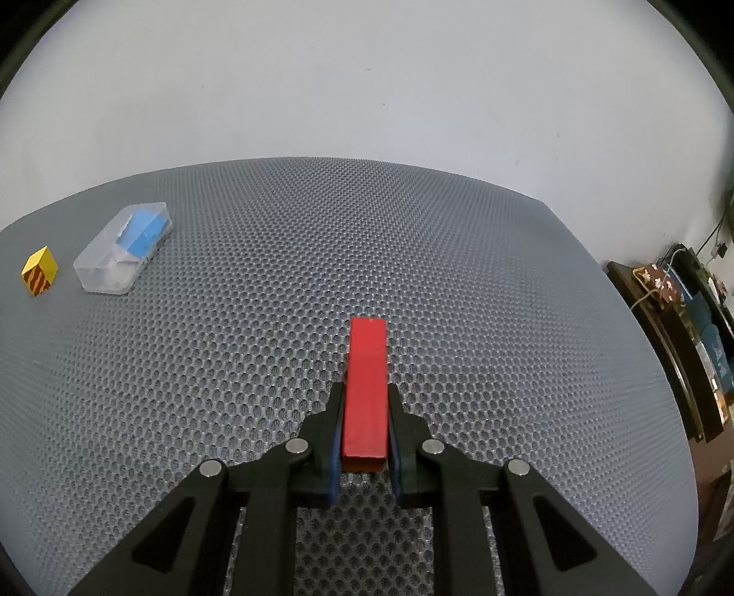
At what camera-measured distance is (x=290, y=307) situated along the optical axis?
0.175 m

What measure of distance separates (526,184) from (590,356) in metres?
0.364

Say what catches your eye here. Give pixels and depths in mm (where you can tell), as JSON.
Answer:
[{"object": "plain white wall", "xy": [367, 82], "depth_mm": 290}, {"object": "grey mesh table", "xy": [229, 366]}, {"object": "yellow cube", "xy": [40, 271]}, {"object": "clear case", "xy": [123, 246]}, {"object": "long red block", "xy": [364, 390], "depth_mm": 105}, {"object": "dark shelf", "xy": [678, 330]}]

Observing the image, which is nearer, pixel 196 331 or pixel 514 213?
pixel 196 331

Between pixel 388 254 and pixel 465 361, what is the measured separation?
4.14 inches

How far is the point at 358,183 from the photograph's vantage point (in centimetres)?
31.0

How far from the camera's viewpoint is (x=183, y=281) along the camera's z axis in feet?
0.595

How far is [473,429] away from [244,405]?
0.401 ft

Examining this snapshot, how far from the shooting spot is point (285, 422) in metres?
0.129

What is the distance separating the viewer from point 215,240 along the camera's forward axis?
0.213 metres

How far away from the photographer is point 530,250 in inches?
10.73

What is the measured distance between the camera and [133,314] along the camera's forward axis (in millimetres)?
154

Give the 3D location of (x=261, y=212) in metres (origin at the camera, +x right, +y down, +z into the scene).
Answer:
(-0.095, -0.099, 0.246)

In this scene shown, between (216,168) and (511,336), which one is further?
(216,168)

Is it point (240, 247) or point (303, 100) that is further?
point (303, 100)

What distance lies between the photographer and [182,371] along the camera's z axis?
0.447ft

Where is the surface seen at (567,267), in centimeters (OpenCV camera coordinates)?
(24.8, -5.9, 26.9)

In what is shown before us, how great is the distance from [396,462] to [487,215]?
1.058 feet
